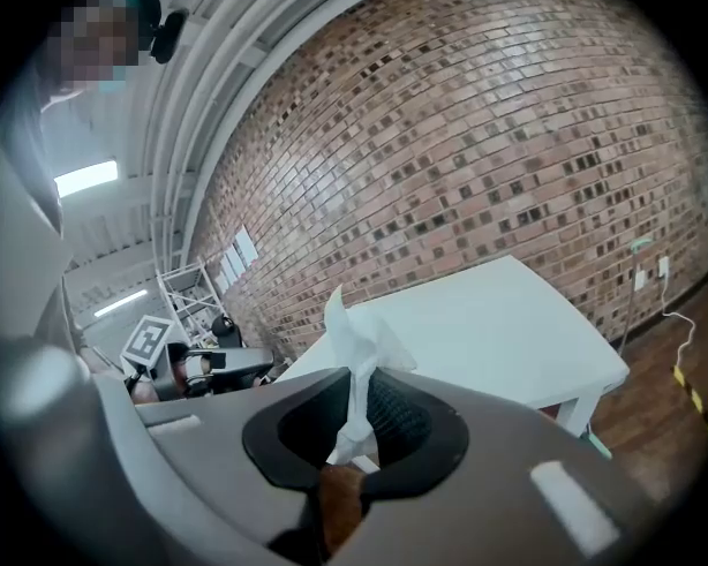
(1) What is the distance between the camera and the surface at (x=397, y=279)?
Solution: roughly 78.2 centimeters
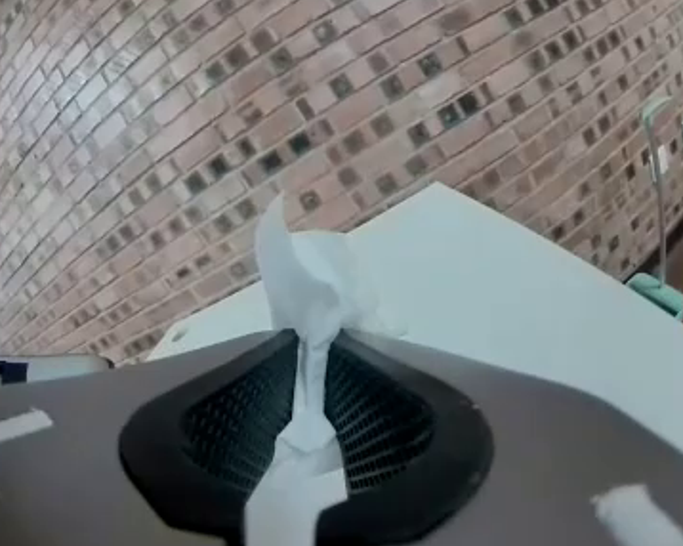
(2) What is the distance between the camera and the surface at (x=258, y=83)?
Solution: roughly 47.8 centimeters
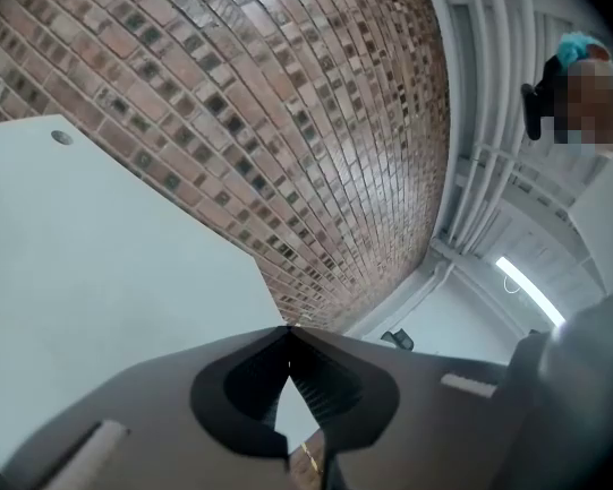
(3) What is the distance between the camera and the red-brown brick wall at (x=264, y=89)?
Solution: roughly 35.1 centimeters
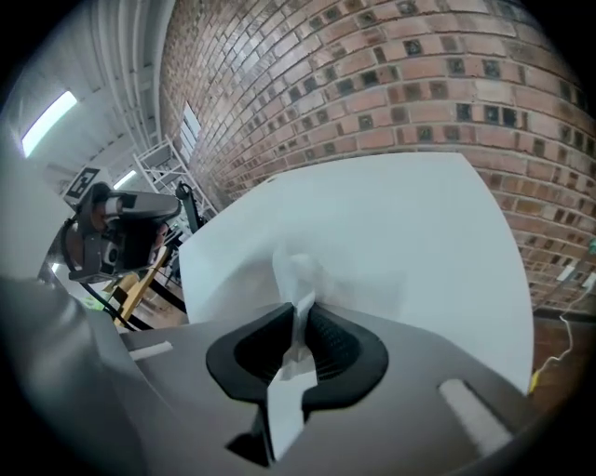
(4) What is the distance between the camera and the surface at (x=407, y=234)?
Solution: roughly 13.8 centimeters
